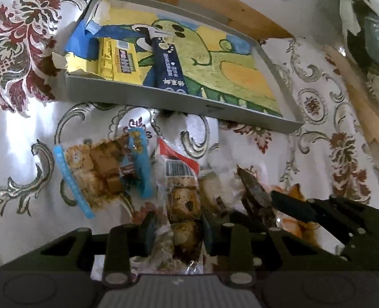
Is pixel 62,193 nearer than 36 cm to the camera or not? yep
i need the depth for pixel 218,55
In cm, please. 37
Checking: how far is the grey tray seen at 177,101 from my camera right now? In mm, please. 232
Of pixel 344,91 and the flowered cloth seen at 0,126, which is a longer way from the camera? pixel 344,91
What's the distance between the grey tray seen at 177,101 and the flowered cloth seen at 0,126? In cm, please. 19
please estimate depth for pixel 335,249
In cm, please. 23
